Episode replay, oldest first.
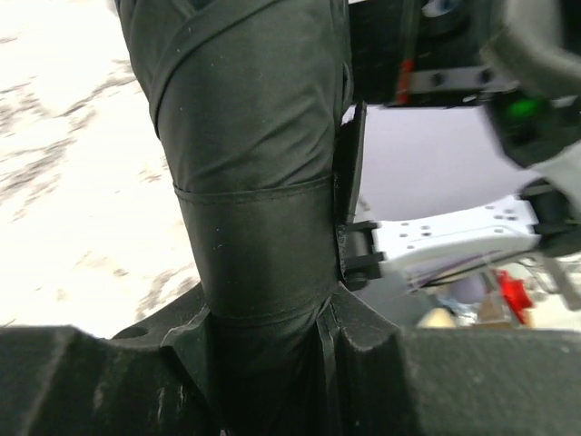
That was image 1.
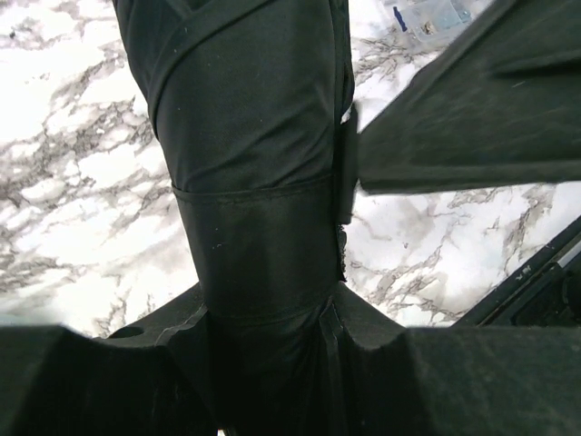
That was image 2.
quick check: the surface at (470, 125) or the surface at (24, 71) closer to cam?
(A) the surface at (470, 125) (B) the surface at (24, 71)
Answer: A
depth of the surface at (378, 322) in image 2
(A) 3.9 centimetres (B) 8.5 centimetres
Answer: B
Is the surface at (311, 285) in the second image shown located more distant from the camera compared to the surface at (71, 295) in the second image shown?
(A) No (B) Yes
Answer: A
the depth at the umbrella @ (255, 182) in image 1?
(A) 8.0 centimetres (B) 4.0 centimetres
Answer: A
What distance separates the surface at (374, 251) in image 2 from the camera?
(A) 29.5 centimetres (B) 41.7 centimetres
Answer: B
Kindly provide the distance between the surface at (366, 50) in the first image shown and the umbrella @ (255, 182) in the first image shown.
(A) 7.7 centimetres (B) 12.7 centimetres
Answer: B
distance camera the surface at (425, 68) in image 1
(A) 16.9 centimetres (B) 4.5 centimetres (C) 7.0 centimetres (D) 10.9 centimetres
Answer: A
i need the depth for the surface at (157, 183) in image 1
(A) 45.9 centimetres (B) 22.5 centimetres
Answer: A
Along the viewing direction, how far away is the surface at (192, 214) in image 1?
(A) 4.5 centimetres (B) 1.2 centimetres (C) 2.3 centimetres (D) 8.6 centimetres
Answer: D
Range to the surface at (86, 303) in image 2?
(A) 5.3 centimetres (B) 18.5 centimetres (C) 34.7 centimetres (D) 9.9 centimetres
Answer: C
